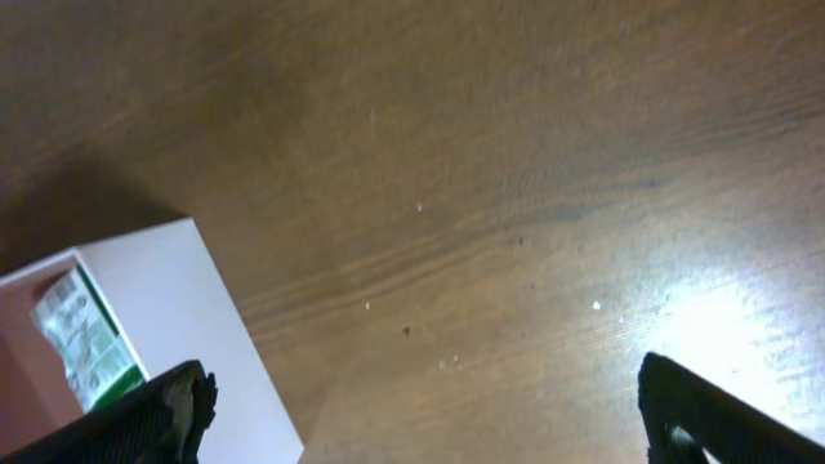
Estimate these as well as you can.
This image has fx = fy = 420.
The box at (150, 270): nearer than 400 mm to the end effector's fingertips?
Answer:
yes
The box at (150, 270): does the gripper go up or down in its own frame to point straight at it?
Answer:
down
